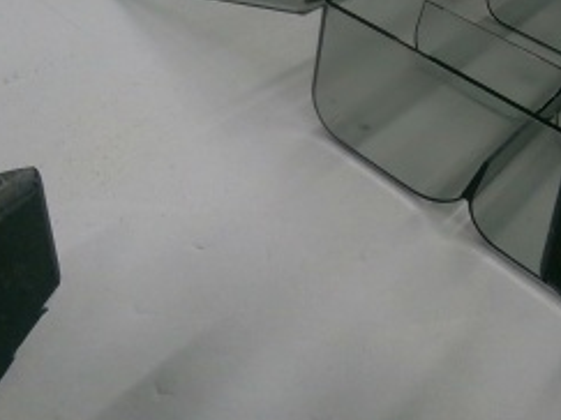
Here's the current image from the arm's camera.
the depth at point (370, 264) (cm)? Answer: 14.1
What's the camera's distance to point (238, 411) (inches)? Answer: 4.4
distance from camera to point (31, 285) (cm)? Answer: 7.5
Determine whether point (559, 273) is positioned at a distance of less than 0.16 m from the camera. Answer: yes
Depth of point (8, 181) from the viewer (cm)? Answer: 7.4
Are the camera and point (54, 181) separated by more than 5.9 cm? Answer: yes
